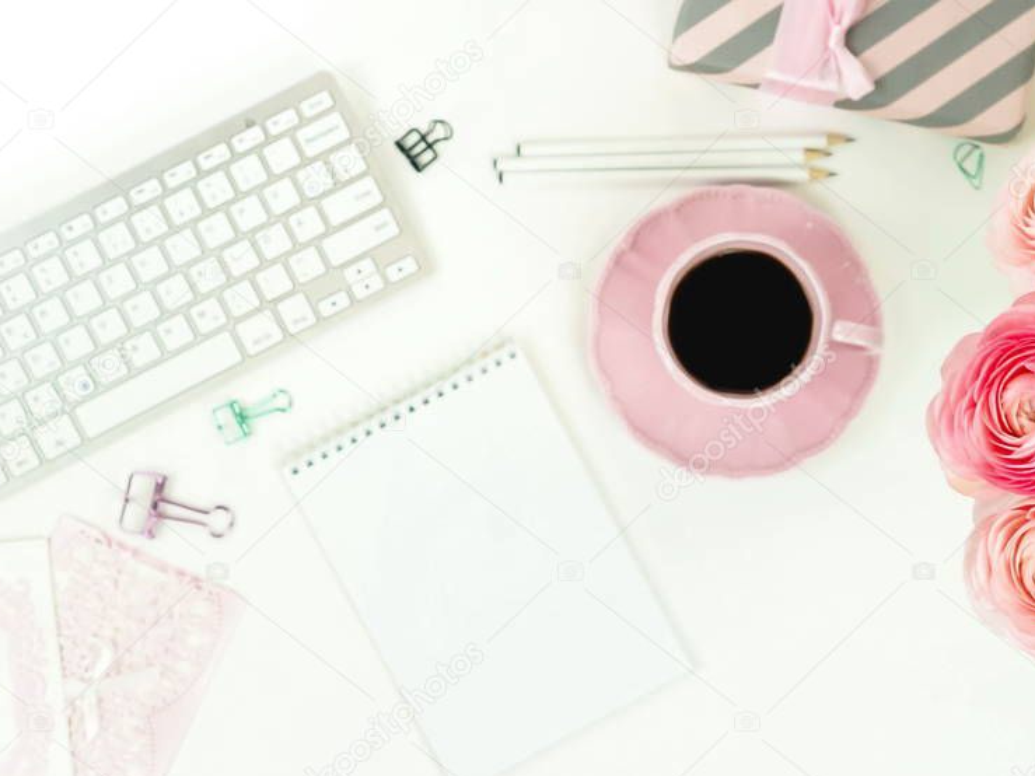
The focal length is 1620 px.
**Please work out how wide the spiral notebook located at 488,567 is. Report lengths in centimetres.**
approx. 14.6 centimetres

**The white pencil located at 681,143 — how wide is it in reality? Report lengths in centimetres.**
approx. 0.8 centimetres

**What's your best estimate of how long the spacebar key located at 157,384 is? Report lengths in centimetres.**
approx. 9.5 centimetres

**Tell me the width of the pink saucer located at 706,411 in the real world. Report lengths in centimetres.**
approx. 15.4 centimetres

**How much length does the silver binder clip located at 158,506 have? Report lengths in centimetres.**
approx. 6.1 centimetres

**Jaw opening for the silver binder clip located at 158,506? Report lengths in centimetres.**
approx. 3.5 centimetres

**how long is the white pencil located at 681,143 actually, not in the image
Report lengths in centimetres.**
approx. 18.1 centimetres

